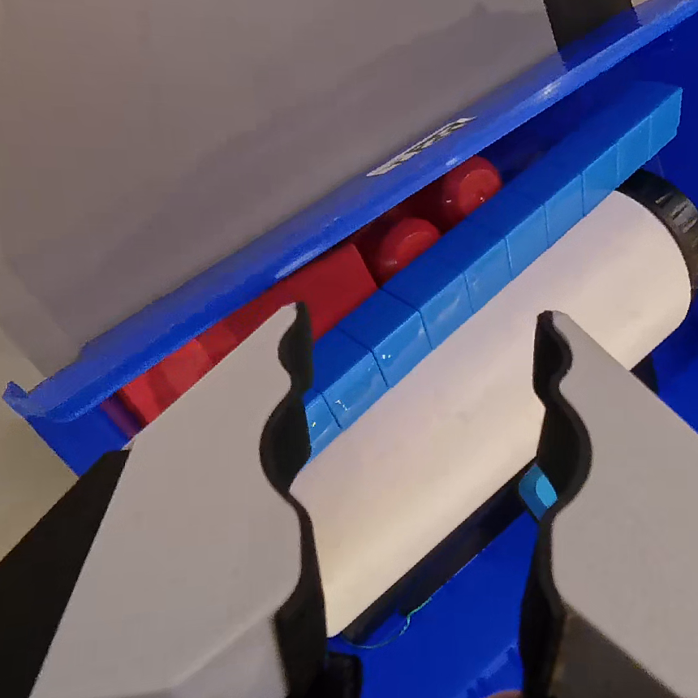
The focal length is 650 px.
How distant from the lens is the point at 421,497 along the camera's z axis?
0.688ft

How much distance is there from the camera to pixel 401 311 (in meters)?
0.199

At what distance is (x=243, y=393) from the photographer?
10.6cm

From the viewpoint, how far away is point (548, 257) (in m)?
0.228

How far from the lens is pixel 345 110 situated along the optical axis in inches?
9.74

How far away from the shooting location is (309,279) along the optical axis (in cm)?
22.1

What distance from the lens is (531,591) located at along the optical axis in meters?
0.079

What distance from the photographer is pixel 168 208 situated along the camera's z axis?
231 millimetres

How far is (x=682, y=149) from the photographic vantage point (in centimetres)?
29.6
